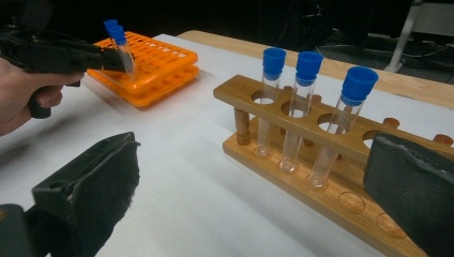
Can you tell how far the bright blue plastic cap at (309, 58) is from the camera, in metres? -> 0.152 m
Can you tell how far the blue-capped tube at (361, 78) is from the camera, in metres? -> 0.129 m
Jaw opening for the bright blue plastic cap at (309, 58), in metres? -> 0.014 m
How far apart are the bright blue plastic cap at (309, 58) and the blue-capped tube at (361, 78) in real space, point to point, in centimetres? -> 3.6 cm
